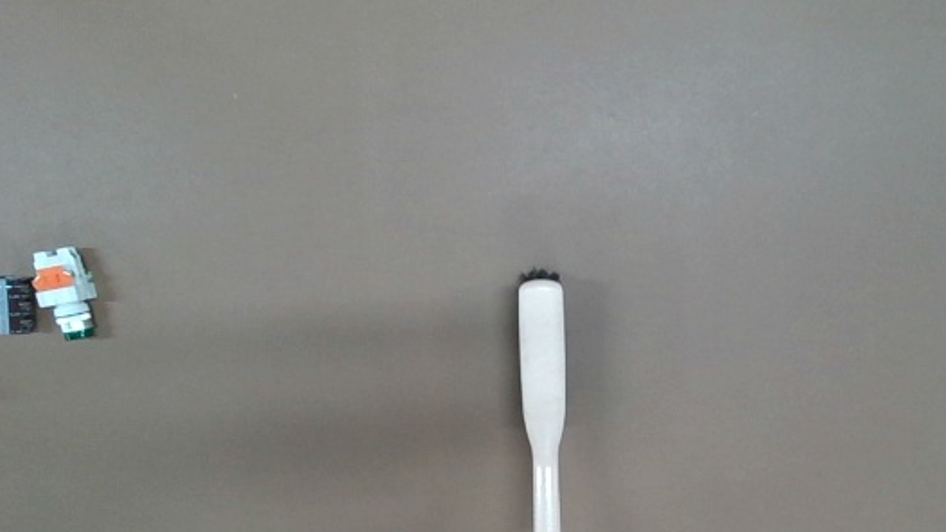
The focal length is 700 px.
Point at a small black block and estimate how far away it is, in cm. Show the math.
Pixel: (13, 306)
Opposite edges: (13, 278), (17, 333)
Apparent size = sqrt((17 - 13)**2 + (333 - 278)**2) = 55 px
True size ~ 5.3 cm
Distance from the camera = focal length * true size / apparent size = 700 * 5.3 / 55 = 67.5 cm
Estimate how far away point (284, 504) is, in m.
0.69
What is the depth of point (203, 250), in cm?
64.4
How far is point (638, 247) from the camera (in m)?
0.64
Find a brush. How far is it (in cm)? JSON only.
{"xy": [543, 390], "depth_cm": 62.1}
